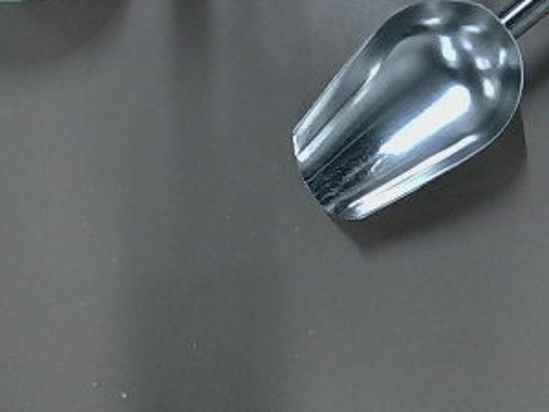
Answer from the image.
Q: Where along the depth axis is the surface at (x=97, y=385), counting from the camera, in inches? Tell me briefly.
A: The surface at (x=97, y=385) lies at roughly 20.4 inches from the camera.
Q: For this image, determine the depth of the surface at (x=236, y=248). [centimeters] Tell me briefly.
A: From the viewpoint of this photo, the surface at (x=236, y=248) is 52.1 centimeters away.
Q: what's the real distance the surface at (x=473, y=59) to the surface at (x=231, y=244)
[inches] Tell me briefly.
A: The real-world distance between the surface at (x=473, y=59) and the surface at (x=231, y=244) is approximately 7.2 inches.
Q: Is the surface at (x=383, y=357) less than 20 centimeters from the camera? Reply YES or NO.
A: NO
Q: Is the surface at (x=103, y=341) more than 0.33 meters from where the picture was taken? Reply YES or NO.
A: YES
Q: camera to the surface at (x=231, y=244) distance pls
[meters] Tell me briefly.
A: Seen from the camera, the surface at (x=231, y=244) lies at a depth of 0.522 meters.
